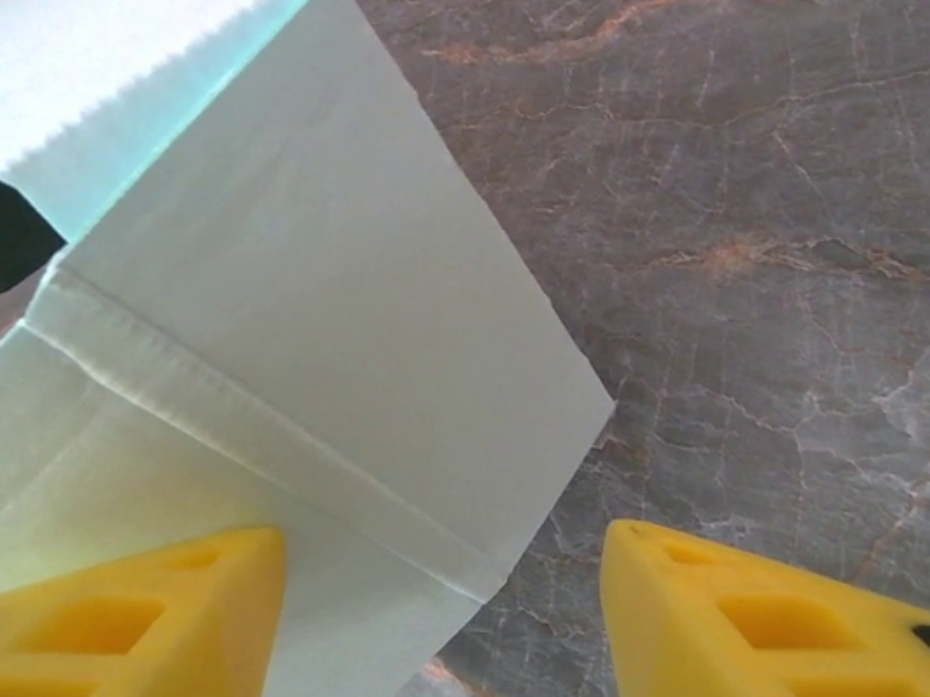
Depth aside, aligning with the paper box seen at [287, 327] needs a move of 18 mm left and 34 mm up.
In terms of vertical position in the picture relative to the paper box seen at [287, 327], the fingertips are further down.
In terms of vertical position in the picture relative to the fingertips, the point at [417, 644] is further down.
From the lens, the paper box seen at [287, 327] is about 80 mm away.
